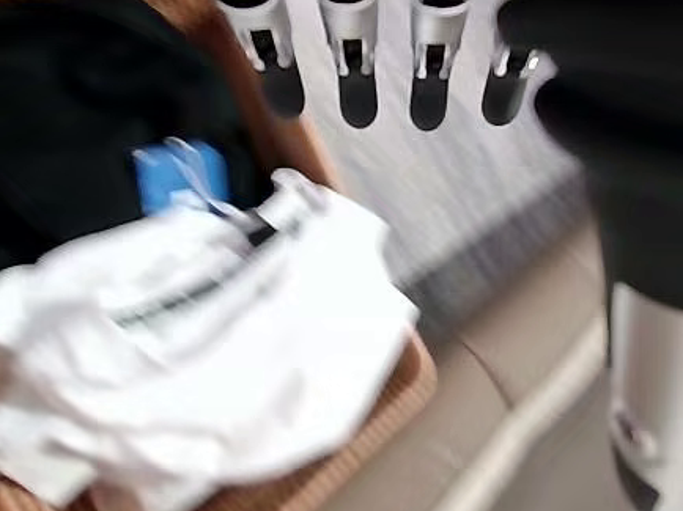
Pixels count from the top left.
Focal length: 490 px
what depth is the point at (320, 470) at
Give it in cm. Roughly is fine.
35 centimeters

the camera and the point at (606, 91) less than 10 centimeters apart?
yes

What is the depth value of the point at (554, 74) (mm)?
61 millimeters

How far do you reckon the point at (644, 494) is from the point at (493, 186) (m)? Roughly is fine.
0.81 meters

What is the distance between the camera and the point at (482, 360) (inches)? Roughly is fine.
16 inches

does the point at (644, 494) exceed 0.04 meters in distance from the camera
yes

